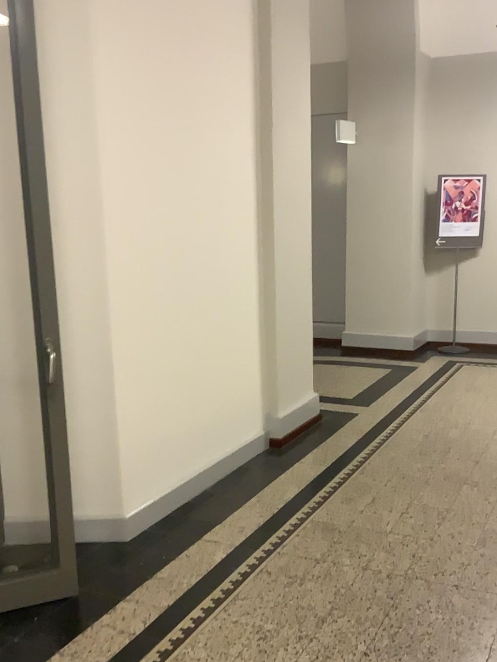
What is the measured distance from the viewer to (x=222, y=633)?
2.81 m

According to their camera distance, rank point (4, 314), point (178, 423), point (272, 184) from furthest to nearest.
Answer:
1. point (272, 184)
2. point (178, 423)
3. point (4, 314)

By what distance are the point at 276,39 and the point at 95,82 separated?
5.91ft

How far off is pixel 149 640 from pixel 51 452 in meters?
0.80

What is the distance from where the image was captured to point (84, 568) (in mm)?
3338

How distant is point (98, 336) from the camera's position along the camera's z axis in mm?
3551

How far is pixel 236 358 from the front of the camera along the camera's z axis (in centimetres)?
474

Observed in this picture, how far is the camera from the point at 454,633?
9.00ft

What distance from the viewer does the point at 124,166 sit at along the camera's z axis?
3.51 meters

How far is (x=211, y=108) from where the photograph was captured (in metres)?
4.26

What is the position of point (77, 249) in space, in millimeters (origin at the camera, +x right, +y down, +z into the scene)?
(-764, -363, 3510)

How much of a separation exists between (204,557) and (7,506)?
99 cm

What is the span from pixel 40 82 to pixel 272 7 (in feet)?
6.64

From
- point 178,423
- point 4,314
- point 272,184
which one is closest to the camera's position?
point 4,314

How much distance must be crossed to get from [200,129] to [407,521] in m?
2.28

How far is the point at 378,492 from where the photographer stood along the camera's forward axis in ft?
13.5

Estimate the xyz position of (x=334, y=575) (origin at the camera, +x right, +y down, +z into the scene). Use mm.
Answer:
(360, 1025, 3218)

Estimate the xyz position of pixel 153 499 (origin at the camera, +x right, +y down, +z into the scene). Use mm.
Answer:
(-480, 851, 3911)

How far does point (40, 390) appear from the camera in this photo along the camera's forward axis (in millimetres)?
2939

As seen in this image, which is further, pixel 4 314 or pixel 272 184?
pixel 272 184

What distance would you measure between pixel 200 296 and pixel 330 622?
198cm
